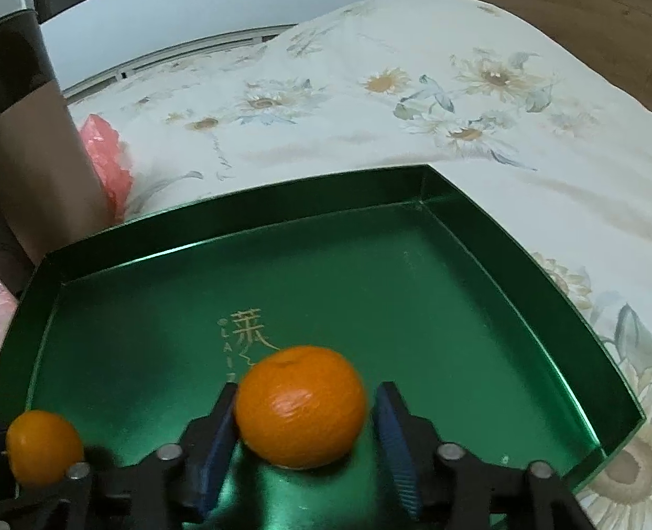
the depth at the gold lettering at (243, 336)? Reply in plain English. It's roughly 15.3 cm from the lens.
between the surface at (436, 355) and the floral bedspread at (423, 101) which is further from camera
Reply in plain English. The floral bedspread at (423, 101) is deeper.
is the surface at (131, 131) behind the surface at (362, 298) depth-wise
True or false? True.
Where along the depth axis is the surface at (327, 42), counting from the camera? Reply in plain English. The camera is 61.8 cm from the surface at (327, 42).
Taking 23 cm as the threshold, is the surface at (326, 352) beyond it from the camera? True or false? False.
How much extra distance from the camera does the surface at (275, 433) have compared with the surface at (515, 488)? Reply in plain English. by 2.7 cm
